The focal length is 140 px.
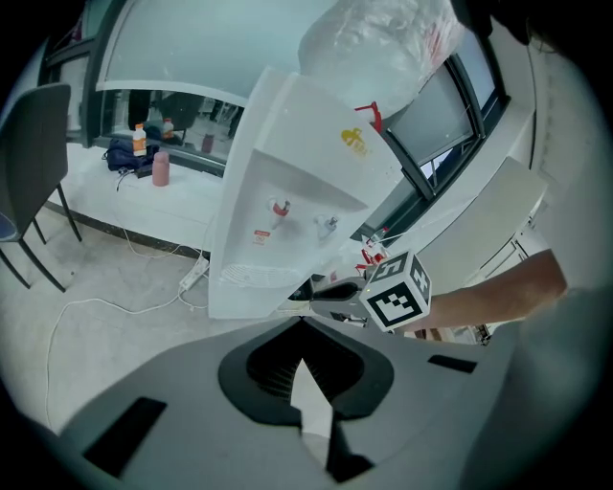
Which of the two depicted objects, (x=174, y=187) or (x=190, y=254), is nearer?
(x=174, y=187)

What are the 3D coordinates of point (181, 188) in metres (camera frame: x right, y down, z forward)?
(-0.559, -0.259, 0.514)

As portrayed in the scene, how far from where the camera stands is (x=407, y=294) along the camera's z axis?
13.5 centimetres

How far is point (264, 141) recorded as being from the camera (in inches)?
5.98

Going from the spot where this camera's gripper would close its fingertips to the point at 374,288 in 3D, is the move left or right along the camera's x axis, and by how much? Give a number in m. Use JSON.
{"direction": "right", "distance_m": 0.075}

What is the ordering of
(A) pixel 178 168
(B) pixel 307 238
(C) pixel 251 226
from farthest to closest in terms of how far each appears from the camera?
(A) pixel 178 168 > (B) pixel 307 238 > (C) pixel 251 226

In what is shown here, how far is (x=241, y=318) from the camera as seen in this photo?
647mm

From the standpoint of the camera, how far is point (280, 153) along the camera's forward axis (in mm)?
168

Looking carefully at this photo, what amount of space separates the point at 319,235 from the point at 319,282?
79.4 centimetres

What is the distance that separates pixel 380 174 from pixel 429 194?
1314mm

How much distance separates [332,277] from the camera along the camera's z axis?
94.4 centimetres

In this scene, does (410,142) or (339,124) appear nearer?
(339,124)

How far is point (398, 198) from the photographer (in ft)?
4.277

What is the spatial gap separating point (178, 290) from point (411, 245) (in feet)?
5.769

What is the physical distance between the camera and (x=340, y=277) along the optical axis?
88.9cm

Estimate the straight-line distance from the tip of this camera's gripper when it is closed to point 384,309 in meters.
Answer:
0.102

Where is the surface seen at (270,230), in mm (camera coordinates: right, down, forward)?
(-75, -32, 309)

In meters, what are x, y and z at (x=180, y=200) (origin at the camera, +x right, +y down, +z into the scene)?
(-0.521, -0.188, 0.483)

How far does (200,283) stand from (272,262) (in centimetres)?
55.3

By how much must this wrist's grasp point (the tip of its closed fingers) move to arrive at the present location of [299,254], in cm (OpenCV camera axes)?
(-2.3, -2.8, 28.2)

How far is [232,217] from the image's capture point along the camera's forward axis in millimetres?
231

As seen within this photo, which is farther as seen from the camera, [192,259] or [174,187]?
[192,259]

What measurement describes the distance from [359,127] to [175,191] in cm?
71.7

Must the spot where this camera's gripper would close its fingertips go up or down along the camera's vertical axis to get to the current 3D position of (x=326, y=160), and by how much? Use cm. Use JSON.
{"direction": "up", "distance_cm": 17.6}

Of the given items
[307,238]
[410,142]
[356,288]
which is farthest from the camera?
[410,142]

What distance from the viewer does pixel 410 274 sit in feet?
0.447

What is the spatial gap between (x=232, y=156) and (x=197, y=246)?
0.699 meters
